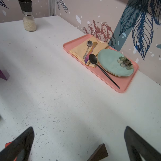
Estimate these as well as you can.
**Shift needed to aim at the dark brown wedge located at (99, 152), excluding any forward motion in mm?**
47 mm right and 161 mm down in the tool frame.

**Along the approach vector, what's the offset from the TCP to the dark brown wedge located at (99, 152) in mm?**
Estimated 61 mm.

